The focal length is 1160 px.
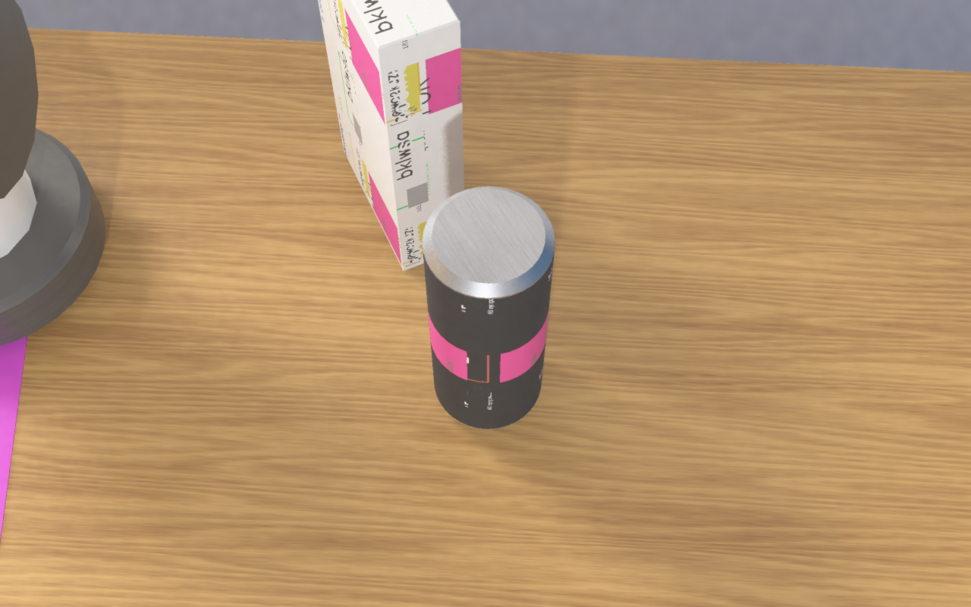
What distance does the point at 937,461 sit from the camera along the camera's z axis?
0.554 metres

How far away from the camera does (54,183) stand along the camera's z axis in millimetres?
591

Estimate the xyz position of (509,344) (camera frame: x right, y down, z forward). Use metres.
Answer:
(0.010, 0.017, 0.485)

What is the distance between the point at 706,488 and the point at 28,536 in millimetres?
317

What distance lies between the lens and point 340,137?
0.651 metres

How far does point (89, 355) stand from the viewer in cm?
58.2

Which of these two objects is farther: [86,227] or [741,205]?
[741,205]

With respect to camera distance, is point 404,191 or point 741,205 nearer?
point 404,191

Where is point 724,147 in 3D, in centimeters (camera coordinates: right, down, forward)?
(13.4, -8.7, 64.8)

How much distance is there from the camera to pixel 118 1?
2.971 feet

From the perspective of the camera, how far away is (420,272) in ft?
1.990

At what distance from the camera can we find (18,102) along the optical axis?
0.522 metres

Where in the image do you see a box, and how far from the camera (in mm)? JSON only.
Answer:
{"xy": [399, 108], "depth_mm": 496}

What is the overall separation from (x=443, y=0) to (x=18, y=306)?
259 millimetres

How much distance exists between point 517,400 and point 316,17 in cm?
48.0

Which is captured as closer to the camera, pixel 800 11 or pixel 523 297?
pixel 523 297

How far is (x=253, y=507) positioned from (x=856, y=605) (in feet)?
0.914

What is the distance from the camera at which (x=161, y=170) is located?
2.097 feet
